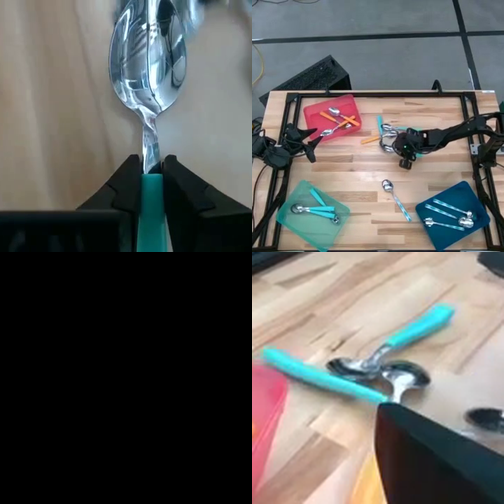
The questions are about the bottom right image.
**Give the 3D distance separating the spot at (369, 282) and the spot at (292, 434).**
11.2 inches

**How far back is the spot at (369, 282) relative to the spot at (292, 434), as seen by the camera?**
9.3 inches

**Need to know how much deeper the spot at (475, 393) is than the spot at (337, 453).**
4.0 inches

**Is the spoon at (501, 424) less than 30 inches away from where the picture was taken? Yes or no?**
yes

